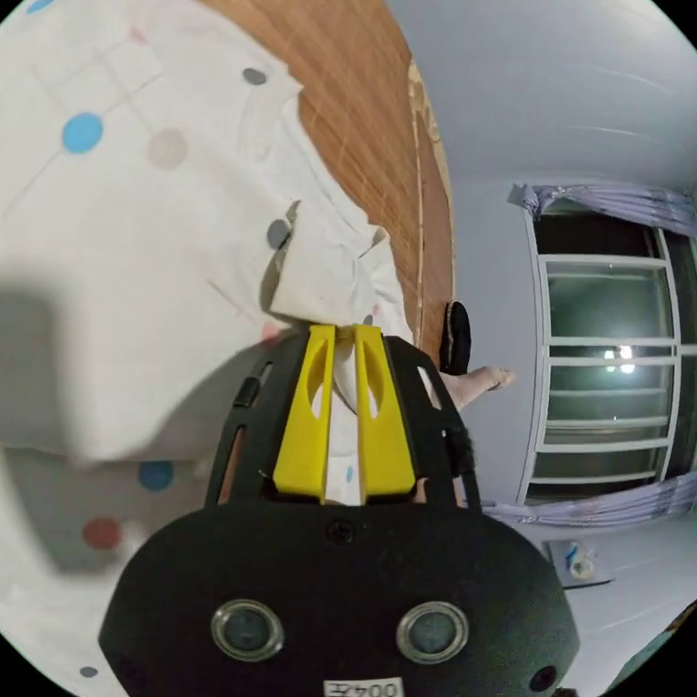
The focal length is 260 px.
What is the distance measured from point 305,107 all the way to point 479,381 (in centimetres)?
78.6

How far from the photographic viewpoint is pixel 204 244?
0.15 meters

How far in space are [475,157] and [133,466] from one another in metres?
3.27

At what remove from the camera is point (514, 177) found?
2.26 meters

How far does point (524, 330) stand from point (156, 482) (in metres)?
2.87

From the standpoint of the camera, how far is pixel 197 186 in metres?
0.13

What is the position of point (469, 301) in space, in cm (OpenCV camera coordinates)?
(124.3, -47.1, 244.3)

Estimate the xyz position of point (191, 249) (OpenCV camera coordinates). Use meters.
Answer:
(-0.102, -0.063, 0.139)

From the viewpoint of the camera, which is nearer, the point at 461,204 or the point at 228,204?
the point at 228,204

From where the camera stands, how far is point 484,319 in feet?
7.84

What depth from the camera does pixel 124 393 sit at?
0.11 m

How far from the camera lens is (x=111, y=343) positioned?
102mm

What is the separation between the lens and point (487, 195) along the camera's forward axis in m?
2.40

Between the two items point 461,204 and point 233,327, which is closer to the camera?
point 233,327

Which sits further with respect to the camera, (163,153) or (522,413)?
(522,413)

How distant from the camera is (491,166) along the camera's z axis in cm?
219.1

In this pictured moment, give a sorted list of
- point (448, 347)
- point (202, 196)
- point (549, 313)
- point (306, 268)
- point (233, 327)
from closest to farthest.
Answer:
point (202, 196)
point (233, 327)
point (306, 268)
point (448, 347)
point (549, 313)

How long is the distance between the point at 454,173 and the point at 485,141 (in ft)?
1.90

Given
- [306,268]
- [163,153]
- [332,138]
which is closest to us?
[163,153]

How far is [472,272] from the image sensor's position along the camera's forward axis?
8.044ft

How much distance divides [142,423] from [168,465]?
0.04m

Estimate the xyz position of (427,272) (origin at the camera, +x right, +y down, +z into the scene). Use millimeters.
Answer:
(265, -251, 808)

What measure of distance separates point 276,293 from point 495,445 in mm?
2777
